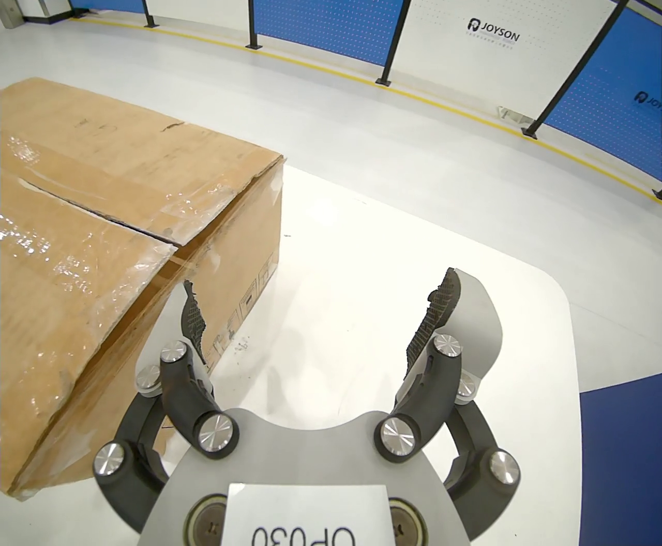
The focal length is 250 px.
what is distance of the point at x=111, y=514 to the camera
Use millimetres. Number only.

188

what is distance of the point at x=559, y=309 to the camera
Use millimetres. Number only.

355

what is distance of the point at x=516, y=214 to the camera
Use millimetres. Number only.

1513

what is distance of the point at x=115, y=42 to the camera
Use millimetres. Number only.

2225

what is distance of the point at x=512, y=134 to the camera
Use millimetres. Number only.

2109

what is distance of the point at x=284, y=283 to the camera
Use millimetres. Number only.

322

